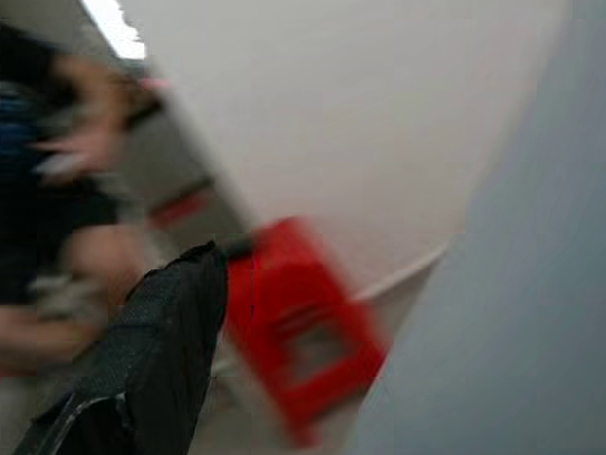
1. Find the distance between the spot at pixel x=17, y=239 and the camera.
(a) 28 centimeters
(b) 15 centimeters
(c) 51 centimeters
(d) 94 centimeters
(d)
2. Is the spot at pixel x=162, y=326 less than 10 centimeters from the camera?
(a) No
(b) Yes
(b)
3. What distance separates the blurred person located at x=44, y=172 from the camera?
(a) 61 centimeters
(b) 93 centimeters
(b)
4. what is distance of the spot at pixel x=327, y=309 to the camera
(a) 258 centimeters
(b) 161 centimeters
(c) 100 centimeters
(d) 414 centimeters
(c)
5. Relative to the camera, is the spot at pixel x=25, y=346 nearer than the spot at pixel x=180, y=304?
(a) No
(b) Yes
(a)
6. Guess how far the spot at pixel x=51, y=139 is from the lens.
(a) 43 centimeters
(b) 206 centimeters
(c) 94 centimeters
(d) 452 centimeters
(c)
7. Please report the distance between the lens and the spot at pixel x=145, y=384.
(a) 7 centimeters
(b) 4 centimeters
(a)
